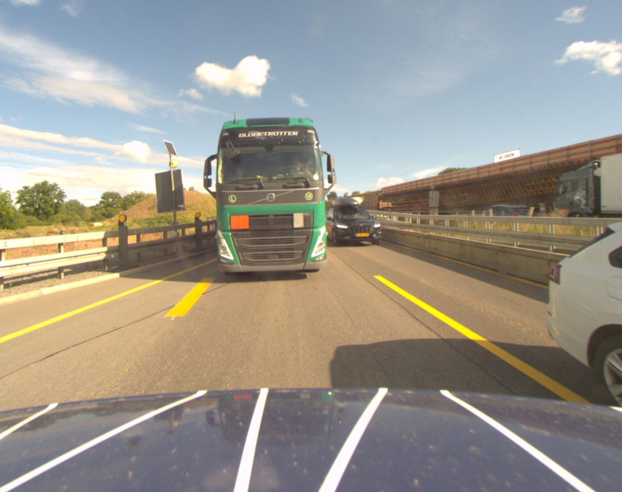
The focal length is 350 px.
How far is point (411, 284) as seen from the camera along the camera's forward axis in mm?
7971

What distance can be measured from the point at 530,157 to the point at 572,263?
3455 cm

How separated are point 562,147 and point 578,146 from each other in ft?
4.76

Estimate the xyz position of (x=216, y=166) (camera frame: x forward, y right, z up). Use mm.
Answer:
(7318, -2088, 1730)

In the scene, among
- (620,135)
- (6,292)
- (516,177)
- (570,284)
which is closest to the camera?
(570,284)

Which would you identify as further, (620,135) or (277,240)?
(620,135)

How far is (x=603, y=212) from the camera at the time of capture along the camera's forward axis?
20.7 metres

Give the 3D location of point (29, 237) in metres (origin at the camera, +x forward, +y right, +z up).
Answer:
(68.81, -61.13, 1.63)

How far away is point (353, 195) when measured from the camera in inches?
2602

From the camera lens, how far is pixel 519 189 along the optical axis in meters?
37.7

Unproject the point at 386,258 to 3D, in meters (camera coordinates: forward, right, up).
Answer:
(11.77, 2.31, -0.36)

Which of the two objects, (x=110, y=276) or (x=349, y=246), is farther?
(x=349, y=246)

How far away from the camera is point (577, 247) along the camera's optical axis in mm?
3374

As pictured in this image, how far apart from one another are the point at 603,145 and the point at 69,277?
108ft

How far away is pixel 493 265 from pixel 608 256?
19.7 feet

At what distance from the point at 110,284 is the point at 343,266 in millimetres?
6147

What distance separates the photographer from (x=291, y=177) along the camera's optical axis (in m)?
9.02

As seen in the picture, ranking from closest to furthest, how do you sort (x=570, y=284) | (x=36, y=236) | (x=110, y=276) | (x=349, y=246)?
(x=570, y=284) → (x=110, y=276) → (x=349, y=246) → (x=36, y=236)

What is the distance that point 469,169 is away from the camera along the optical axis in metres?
41.3

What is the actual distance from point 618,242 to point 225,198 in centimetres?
586

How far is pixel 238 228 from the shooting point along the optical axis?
7.24 meters

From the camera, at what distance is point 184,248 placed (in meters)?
13.0

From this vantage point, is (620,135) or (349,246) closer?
(349,246)
